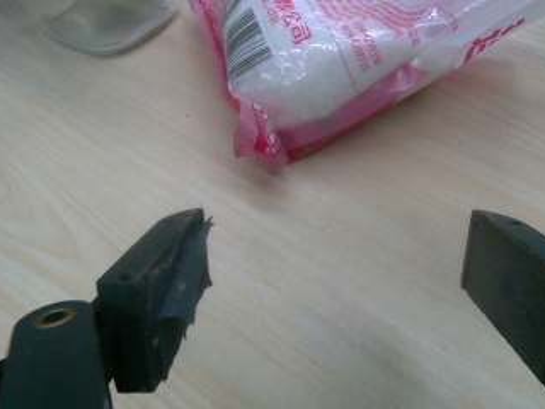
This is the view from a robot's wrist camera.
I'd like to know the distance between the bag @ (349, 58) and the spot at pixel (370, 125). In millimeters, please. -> 52mm
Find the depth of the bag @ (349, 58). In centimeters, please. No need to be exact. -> 14cm
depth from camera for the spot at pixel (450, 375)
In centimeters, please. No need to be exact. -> 12cm
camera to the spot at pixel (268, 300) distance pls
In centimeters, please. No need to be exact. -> 14cm
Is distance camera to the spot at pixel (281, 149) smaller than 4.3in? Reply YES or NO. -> NO
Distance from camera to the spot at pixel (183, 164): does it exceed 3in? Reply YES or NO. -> YES
